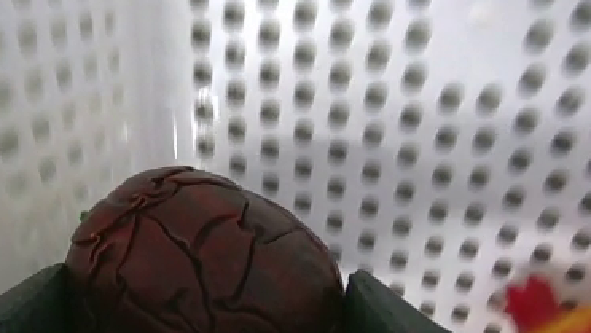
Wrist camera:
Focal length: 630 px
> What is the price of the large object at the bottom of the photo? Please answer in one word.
Unknown
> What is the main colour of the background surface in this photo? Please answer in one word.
White
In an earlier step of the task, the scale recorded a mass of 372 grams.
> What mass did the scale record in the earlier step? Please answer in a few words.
372 grams
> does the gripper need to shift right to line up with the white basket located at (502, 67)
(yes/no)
yes
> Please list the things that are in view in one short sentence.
A dark reddish-brown wrinkled object, a pale surface with rows of holes, and a blurry red and yellow item are in view.
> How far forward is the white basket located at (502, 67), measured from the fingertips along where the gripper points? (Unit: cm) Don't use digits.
six centimetres
